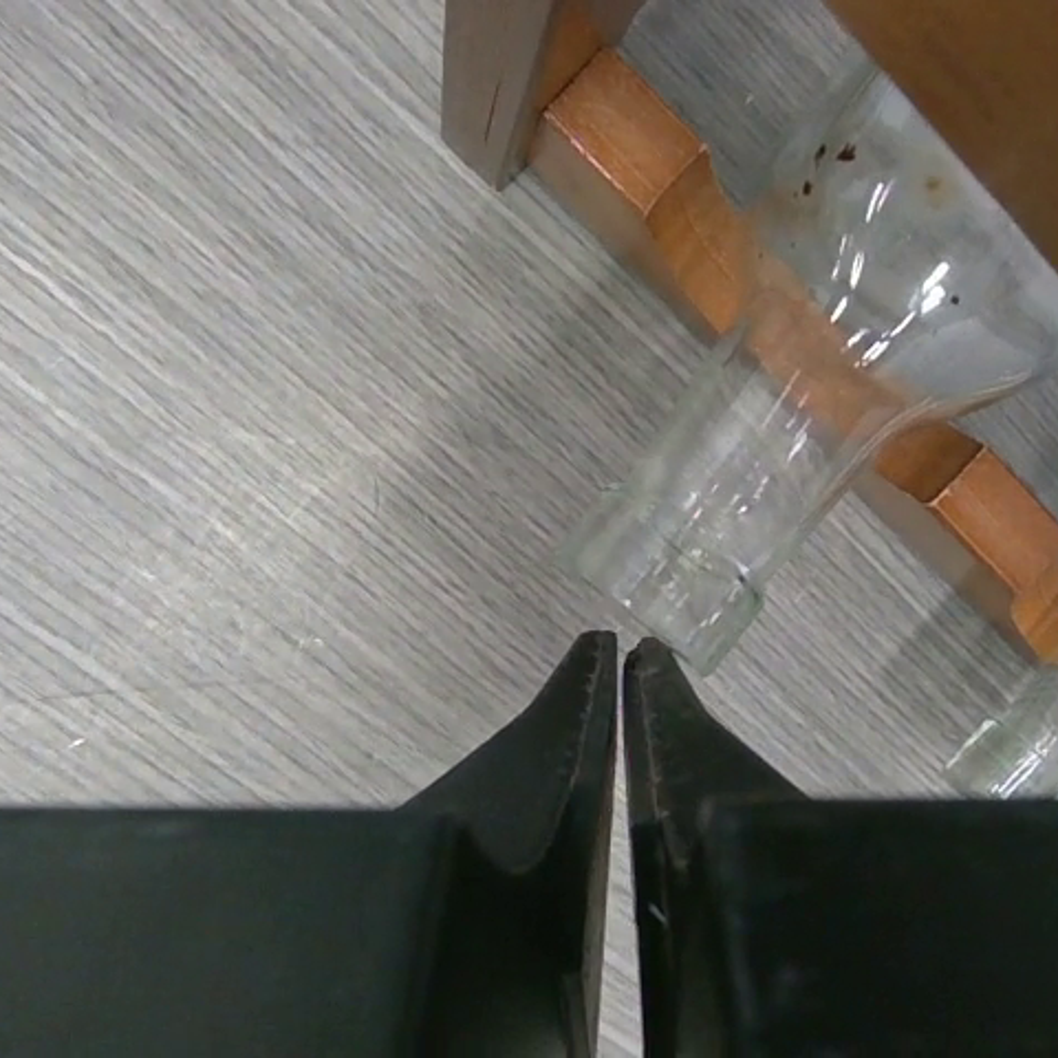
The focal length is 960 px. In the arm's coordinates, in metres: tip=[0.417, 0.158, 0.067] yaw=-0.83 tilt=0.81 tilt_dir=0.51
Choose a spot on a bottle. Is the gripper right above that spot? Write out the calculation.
Bottle: at (909, 307)
Spot straight below the gripper: (561, 606)
Gap right in the image ≈ 0.037 m
Gap up in the image ≈ 0.052 m
Image right, in the arm's axes = (cos(yaw), sin(yaw)) = (cos(-0.83), sin(-0.83)) = (0.675, -0.738)
Image up, in the arm's axes = (-sin(yaw), cos(yaw)) = (0.738, 0.675)
Move = gap right × image right + gap up × image up = 0.037 × (0.675, -0.738) + 0.052 × (0.738, 0.675) = (0.063, 0.008) m
New position = tip + move = (0.417, 0.158) + (0.063, 0.008) = (0.480, 0.166) m
Length of the move = √(0.063² + 0.008²) = 0.064 m
Lined up (within 0.02 m)? 0.064 ≥ 0.02, so no
